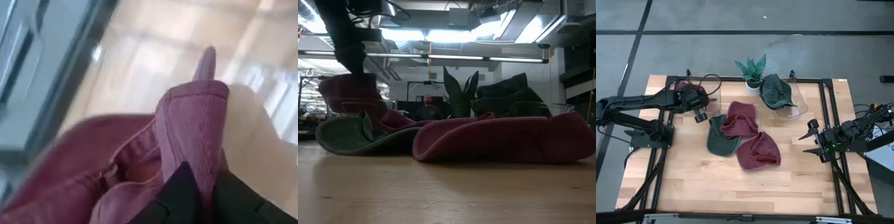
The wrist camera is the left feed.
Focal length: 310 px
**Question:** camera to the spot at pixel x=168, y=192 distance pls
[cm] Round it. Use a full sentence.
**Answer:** In camera coordinates, the spot at pixel x=168, y=192 has a depth of 8 centimetres.

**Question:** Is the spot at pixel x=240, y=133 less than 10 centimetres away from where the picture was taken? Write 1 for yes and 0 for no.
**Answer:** 0

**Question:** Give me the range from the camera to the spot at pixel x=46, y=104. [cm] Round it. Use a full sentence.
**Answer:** Along the camera's viewing axis, the spot at pixel x=46, y=104 is 36 centimetres out.

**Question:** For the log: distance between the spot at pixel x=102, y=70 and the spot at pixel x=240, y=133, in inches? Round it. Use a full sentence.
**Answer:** The spot at pixel x=102, y=70 and the spot at pixel x=240, y=133 sit about 7 inches from each other.

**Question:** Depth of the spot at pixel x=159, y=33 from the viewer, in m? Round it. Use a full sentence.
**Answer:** The spot at pixel x=159, y=33 lies at roughly 0.31 metres from the camera.

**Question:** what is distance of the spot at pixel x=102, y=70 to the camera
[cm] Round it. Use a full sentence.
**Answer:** The spot at pixel x=102, y=70 lies at roughly 34 centimetres from the camera.

